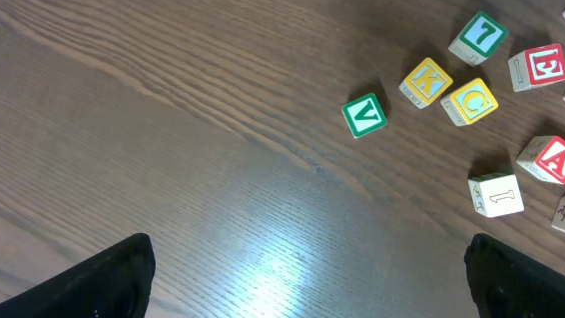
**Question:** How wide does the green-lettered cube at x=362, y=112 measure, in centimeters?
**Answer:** Close to 3 centimeters.

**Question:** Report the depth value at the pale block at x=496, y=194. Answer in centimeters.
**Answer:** About 26 centimeters from the camera.

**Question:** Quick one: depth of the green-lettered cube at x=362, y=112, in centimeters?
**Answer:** 28 centimeters, roughly.

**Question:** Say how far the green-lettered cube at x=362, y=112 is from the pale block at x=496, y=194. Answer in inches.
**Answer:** About 5 inches apart.

